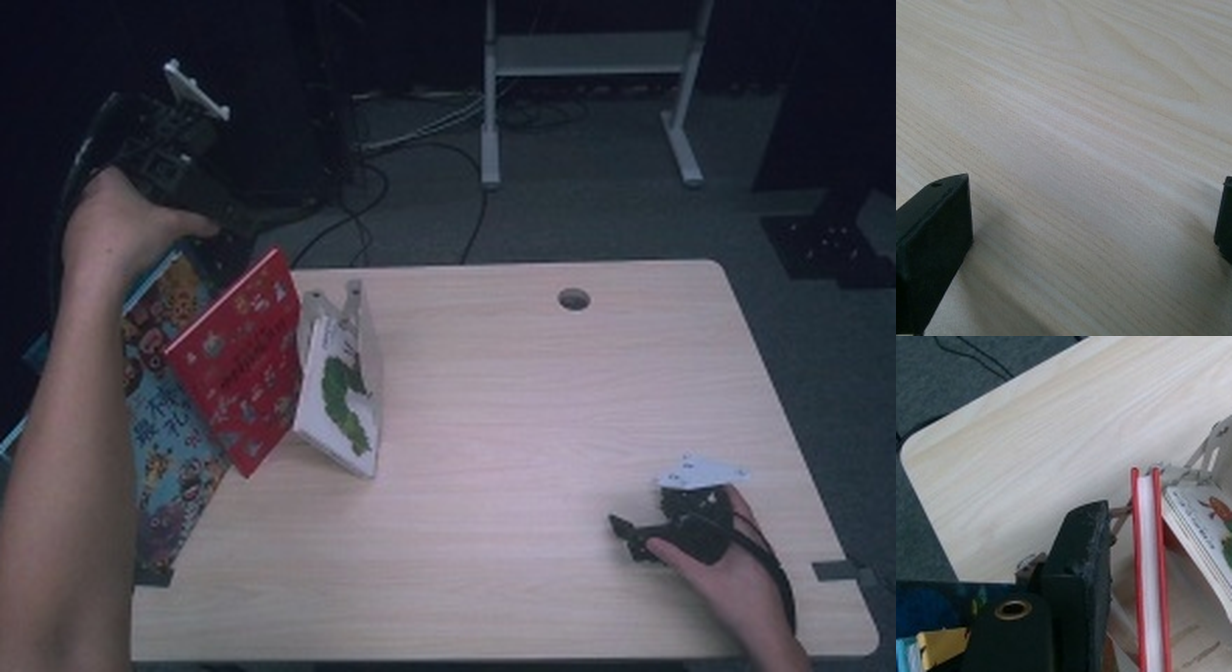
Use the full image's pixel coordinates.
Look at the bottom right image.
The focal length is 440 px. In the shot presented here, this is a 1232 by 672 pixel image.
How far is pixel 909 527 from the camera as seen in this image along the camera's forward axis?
1.188 metres

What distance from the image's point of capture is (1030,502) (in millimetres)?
449

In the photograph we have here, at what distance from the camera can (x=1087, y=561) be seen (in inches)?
3.03

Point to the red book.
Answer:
(1148,600)

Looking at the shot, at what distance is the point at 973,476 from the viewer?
1.536 feet

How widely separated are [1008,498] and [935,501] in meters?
0.074

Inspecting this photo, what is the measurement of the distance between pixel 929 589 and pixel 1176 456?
29.6 cm

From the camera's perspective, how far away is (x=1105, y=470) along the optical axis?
441 millimetres

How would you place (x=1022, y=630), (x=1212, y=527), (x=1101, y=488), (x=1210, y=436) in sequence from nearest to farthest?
(x=1022, y=630), (x=1210, y=436), (x=1212, y=527), (x=1101, y=488)

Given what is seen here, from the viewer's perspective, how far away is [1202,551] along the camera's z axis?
266mm

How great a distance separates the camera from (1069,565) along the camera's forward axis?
7.6cm

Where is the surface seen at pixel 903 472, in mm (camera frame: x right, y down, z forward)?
(-409, -81, 1230)

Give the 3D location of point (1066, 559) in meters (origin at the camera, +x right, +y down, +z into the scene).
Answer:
(0.001, 0.010, 0.078)

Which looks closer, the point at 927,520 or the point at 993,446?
the point at 993,446

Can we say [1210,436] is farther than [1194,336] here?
No

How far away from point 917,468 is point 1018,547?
0.453 feet

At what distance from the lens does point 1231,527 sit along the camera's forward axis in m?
0.352

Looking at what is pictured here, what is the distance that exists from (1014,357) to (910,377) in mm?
289
